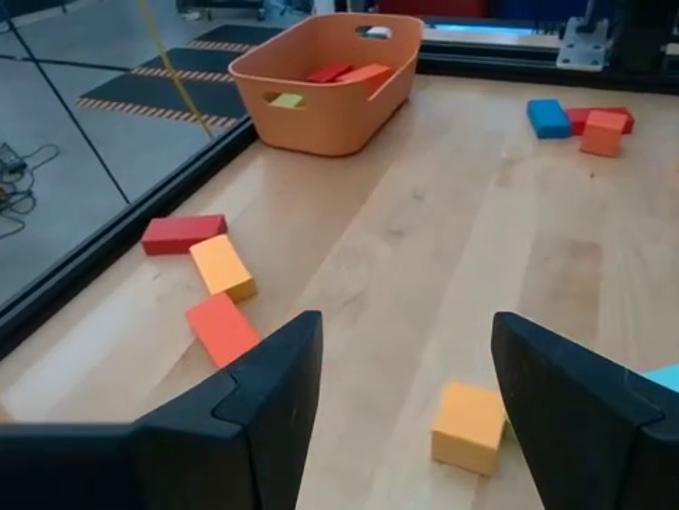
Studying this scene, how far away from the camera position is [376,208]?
1.259 ft

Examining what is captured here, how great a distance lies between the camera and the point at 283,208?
0.40 m

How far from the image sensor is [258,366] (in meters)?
0.08

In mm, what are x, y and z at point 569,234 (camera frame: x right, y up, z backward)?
(172, 15, -333)

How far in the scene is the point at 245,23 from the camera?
3.75 m

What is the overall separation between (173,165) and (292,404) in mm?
2289

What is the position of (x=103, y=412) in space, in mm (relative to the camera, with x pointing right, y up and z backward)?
(-134, -90, -266)

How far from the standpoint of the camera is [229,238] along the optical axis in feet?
1.23

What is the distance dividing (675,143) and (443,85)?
0.848ft

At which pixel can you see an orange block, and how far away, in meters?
(468, 425), 0.205 meters

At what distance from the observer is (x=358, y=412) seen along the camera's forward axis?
0.25m

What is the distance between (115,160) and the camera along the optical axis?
2282 mm

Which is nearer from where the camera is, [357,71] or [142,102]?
[357,71]

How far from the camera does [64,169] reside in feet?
7.47

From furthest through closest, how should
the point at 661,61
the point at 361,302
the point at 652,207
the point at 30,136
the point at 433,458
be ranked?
the point at 30,136 > the point at 661,61 > the point at 652,207 > the point at 361,302 > the point at 433,458

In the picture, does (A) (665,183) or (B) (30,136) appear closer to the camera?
(A) (665,183)

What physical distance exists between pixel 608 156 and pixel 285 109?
0.985 ft

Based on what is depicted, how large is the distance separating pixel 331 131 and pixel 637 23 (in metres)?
0.35
